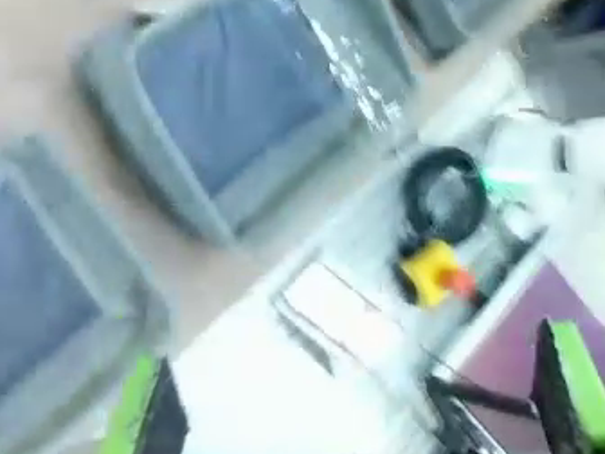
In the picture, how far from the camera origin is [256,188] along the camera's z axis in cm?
65.6

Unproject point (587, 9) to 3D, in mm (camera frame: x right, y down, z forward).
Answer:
(1089, -818, 2234)

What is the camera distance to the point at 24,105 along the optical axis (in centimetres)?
53.0

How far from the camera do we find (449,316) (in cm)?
103.3

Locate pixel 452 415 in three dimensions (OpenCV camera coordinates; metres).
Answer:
(0.252, 0.321, 1.060)

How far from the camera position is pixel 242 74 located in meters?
0.64

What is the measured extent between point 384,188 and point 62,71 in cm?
52.6

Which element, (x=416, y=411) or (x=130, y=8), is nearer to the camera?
(x=130, y=8)

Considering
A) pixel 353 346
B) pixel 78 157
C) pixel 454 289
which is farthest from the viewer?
pixel 454 289

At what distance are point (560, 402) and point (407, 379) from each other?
90.5 cm

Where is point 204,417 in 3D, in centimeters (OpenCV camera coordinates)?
(-12.5, 24.1, 80.1)

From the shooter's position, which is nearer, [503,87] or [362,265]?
[362,265]

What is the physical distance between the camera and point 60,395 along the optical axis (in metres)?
0.56

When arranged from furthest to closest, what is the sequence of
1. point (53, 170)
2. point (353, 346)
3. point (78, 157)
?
1. point (353, 346)
2. point (78, 157)
3. point (53, 170)

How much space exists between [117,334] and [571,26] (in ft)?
7.14

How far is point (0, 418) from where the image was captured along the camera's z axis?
20.68 inches

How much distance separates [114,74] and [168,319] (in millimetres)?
207

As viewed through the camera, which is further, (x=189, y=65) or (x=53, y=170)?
(x=189, y=65)

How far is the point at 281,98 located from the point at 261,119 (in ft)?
0.11

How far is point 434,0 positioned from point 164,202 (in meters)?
0.38

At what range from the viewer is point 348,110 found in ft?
2.33

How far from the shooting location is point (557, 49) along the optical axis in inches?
85.41

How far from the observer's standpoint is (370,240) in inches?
36.85
